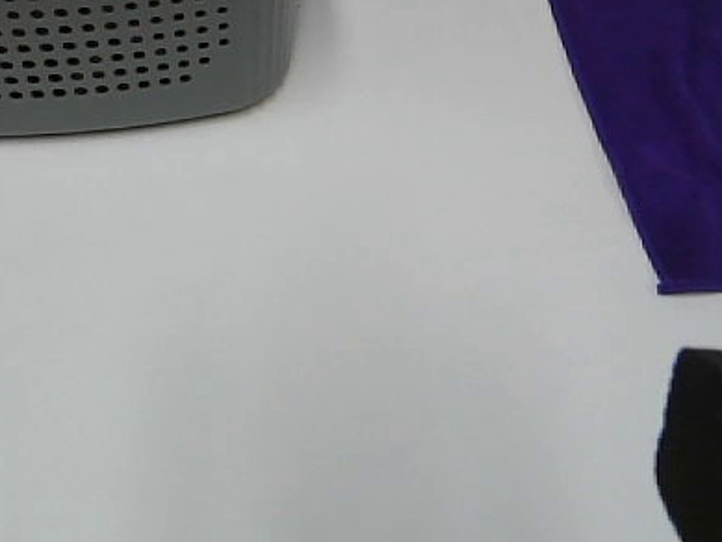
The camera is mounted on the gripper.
**Question:** what depth is pixel [489, 271] at
A: 17.2in B: 33.5in
**Answer:** A

**Question:** Distance of pixel [715, 12] from the lens?
A: 45.9in B: 21.7in
**Answer:** B

**Question:** what depth is pixel [43, 123] at
A: 8.7in B: 17.6in
**Answer:** B

**Question:** Range to pixel [489, 84]?
A: 11.6in B: 20.0in
**Answer:** B

**Question:** How far away does pixel [580, 10] sit from the point where this was shot?
A: 21.5in B: 32.5in C: 49.1in
**Answer:** A

